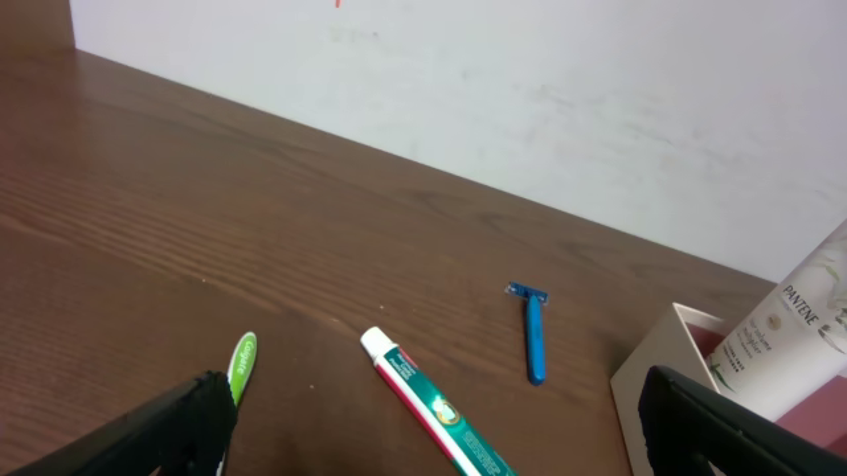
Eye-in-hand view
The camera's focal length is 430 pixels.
Which one are the fingertips closer to: the toothpaste tube at (466, 448) or the blue razor? The toothpaste tube.
Along the gripper's forward direction, how far do the fingertips have left to the green toothbrush? [metres] 0.130 m.
Lateral offset direction of the green toothbrush relative to the TCP: left or right? Left.
